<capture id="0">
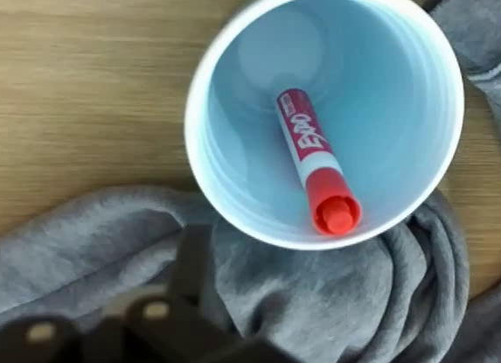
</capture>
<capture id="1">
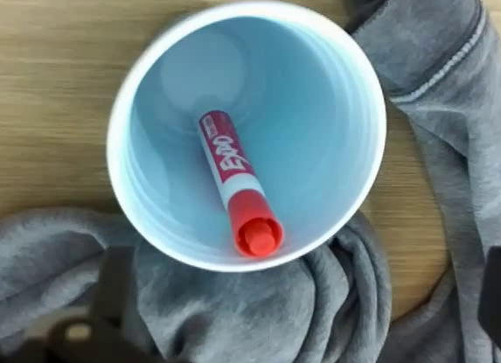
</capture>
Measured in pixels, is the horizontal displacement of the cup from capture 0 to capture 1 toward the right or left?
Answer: Left
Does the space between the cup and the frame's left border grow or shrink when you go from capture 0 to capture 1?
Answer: Shrink
